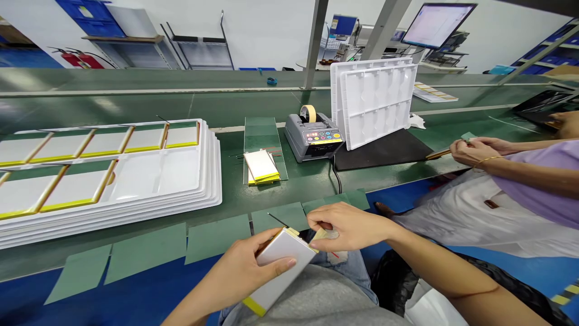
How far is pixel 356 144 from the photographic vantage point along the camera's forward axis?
493 mm

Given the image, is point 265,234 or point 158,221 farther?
point 158,221

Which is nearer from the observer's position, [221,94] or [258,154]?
[258,154]

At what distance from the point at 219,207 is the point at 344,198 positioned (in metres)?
0.31

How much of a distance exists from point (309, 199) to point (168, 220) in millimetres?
329

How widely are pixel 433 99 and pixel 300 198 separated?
1.34 m

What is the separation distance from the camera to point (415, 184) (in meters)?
1.39

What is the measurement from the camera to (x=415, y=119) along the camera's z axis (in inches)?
28.81

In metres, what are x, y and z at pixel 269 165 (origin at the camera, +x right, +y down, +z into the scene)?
(-0.069, 0.012, 0.376)

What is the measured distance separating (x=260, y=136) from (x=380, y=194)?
49.49 inches

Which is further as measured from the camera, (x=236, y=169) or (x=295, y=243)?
(x=236, y=169)

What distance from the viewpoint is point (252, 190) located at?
0.38 m

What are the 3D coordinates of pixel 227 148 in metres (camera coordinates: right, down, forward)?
(-0.226, -0.061, 0.469)

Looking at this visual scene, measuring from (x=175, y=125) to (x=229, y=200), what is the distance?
29.8cm

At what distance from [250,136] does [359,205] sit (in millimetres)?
457

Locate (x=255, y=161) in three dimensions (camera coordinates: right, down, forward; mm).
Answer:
(-107, -2, 378)

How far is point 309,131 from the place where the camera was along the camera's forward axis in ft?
1.18

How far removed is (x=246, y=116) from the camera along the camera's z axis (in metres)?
0.62

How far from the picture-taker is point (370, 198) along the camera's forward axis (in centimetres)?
121.9

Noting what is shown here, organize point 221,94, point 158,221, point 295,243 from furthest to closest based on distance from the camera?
point 221,94 → point 158,221 → point 295,243

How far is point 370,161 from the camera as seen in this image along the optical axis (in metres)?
0.48

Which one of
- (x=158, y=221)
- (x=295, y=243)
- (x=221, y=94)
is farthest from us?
(x=221, y=94)

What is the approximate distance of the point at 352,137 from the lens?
468mm
